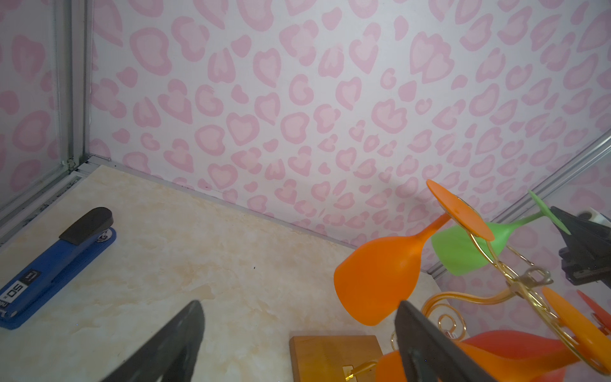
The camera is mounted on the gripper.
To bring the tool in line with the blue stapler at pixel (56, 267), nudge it left.
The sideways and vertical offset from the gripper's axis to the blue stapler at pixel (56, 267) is 30.7 cm to the left and 11.5 cm down.
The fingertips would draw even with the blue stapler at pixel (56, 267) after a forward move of 13.7 cm.
